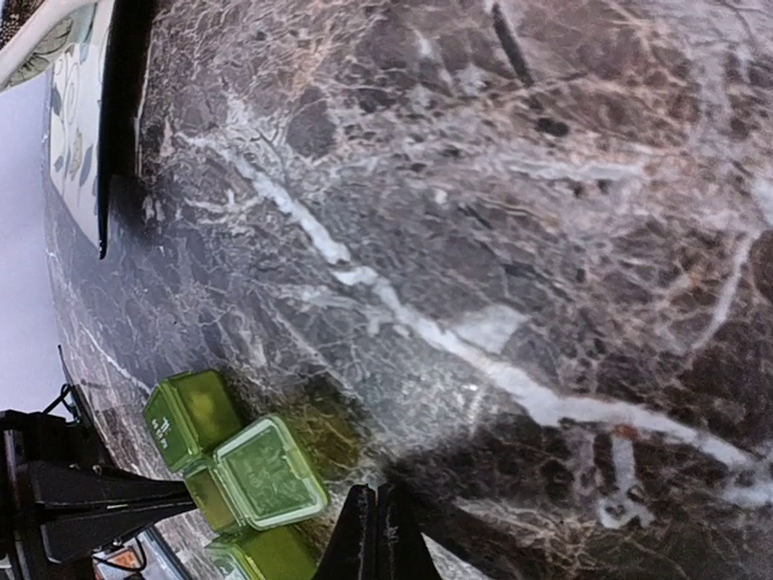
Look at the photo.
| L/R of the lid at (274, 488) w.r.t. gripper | Left. |
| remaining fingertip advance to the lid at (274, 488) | 0.6cm. |
